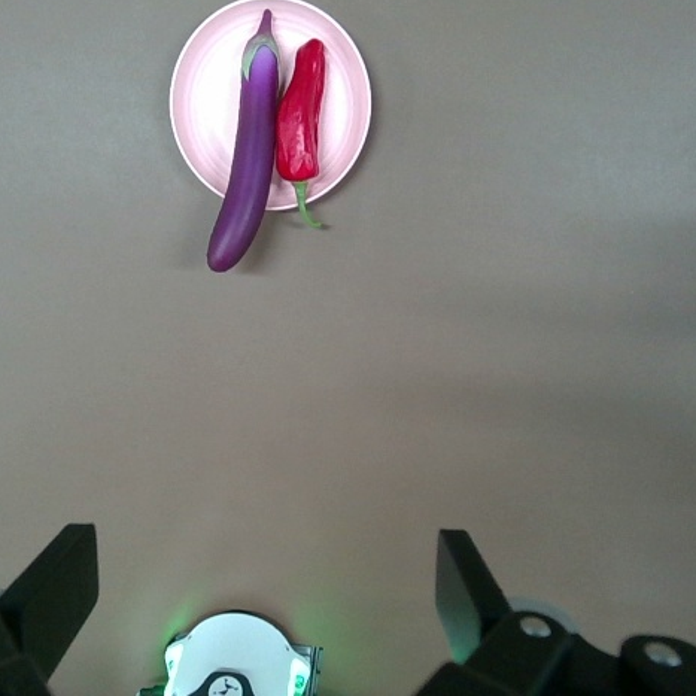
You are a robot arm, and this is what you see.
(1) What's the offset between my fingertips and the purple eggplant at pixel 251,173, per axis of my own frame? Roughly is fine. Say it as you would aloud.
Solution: Left four centimetres, then up nineteen centimetres, then forward thirty-nine centimetres.
